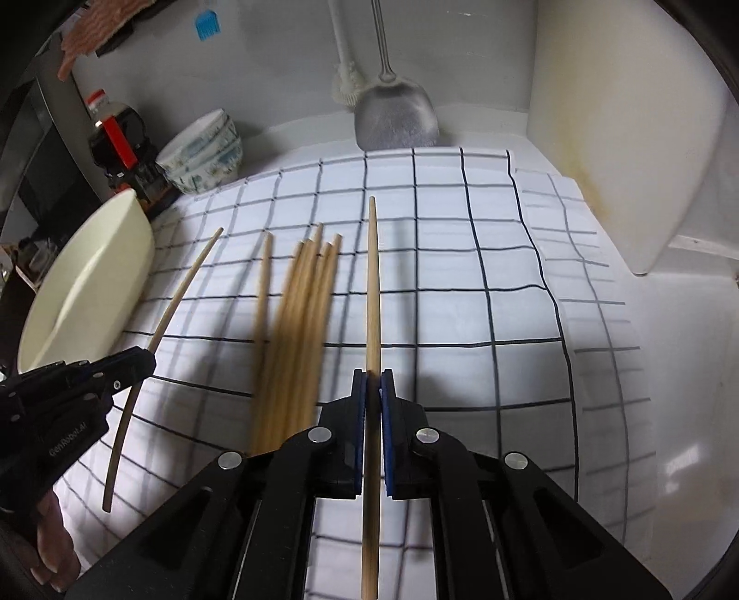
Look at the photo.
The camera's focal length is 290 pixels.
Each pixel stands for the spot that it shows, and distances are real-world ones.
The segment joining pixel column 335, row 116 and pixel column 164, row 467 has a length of 43.7 cm.
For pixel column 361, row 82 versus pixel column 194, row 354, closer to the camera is pixel column 194, row 354.
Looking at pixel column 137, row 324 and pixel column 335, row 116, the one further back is pixel column 335, row 116.
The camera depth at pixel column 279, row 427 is 14.9 cm.
